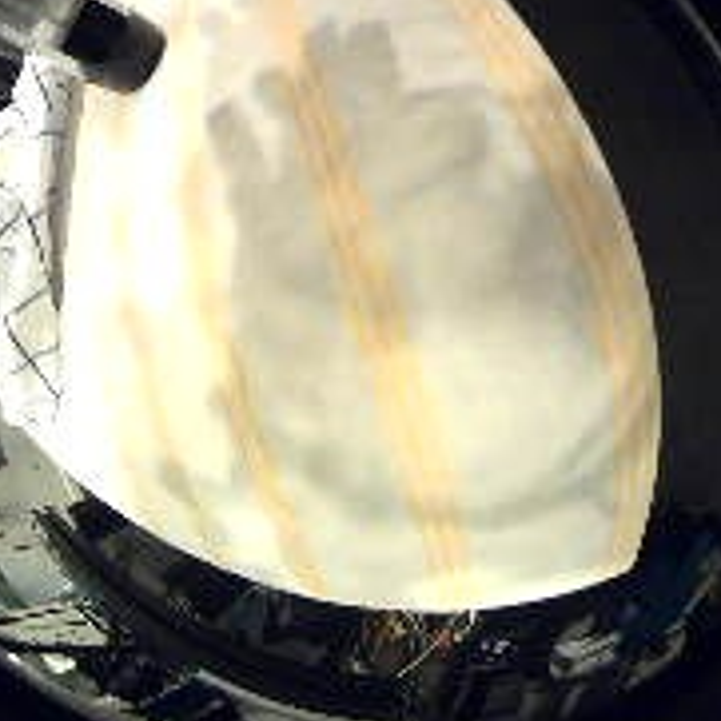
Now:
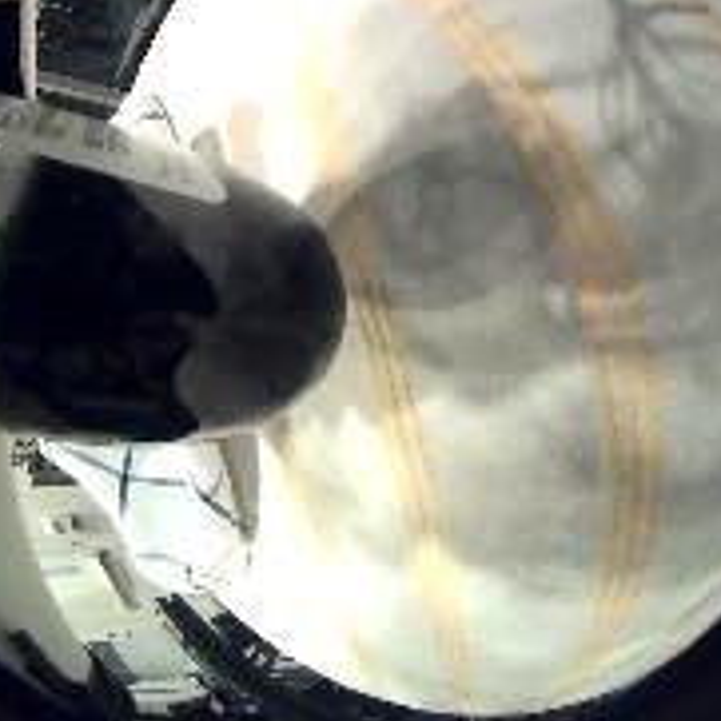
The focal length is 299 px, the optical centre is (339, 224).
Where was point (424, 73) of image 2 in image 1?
out of view
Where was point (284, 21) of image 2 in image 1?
out of view
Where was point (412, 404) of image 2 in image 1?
[122, 119]
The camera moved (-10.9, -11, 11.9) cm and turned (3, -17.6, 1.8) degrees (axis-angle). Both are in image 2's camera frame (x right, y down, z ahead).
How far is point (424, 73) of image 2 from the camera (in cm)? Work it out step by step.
In image 1: out of view, so can't triangulate
Depth by eye: about 9.5 cm
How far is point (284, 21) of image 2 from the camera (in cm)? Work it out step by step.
In image 1: out of view, so can't triangulate
Depth by eye: about 15.9 cm
